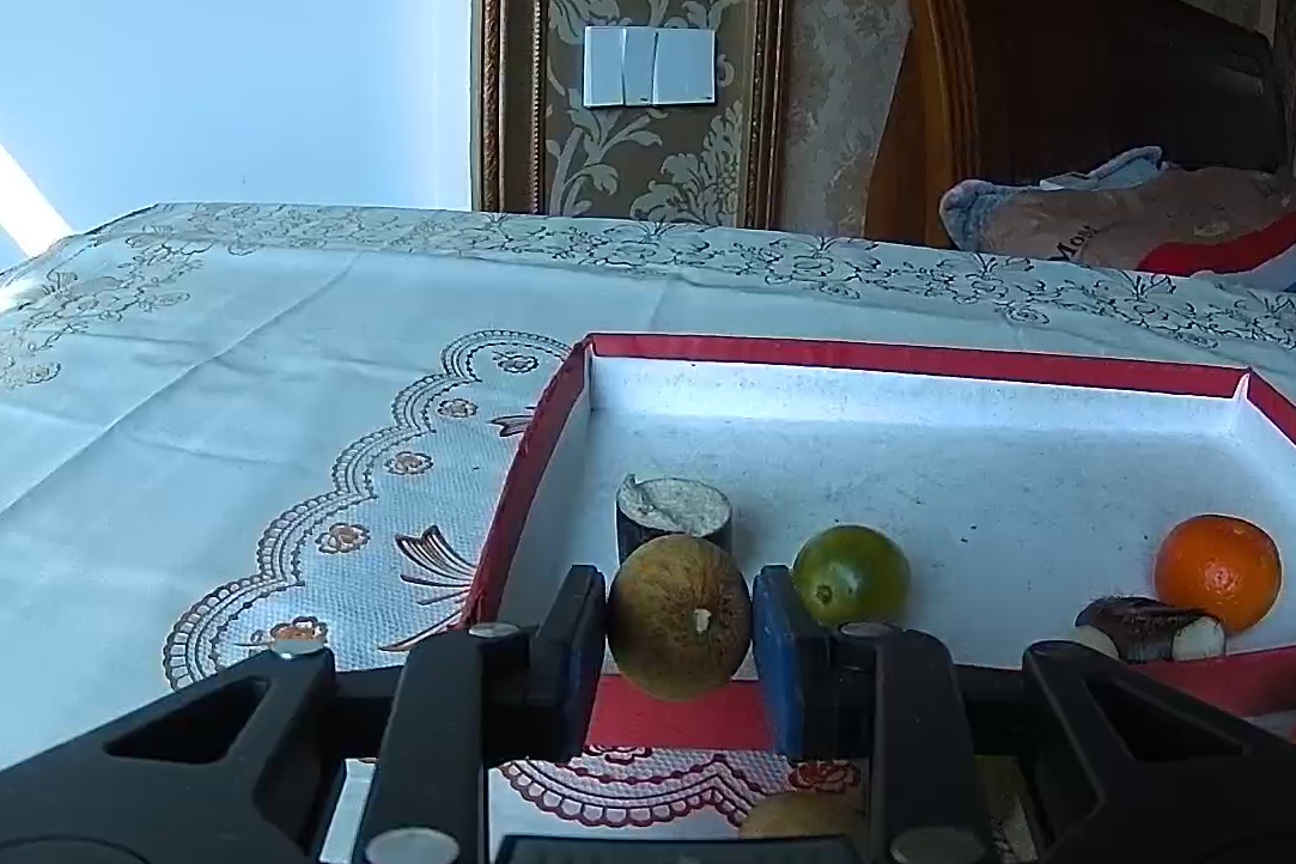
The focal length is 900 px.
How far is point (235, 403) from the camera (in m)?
0.37
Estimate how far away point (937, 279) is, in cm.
59.3
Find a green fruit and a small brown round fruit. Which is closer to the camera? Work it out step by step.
Green fruit: pixel (850, 572), depth ≈ 24.0 cm
Small brown round fruit: pixel (676, 604), depth ≈ 13.8 cm
Depths: 13.8 < 24.0
Answer: small brown round fruit
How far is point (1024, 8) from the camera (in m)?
1.29
